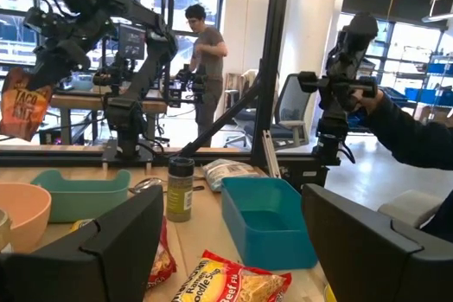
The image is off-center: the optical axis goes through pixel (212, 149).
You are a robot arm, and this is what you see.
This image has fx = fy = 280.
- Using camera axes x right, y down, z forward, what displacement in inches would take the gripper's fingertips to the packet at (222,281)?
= (0.1, 4.8, 7.4)
